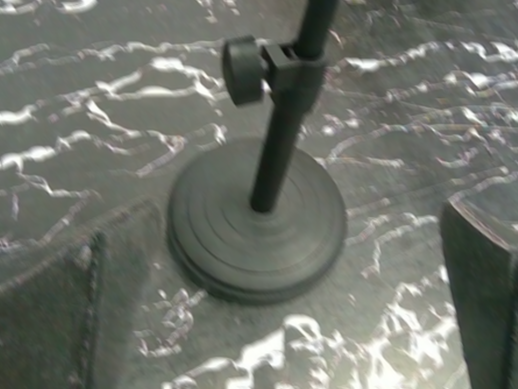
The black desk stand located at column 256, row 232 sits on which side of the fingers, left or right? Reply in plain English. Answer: From what I can see, left.
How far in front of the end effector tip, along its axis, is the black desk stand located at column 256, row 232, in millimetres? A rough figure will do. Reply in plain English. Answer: 71 millimetres from the fingertips.
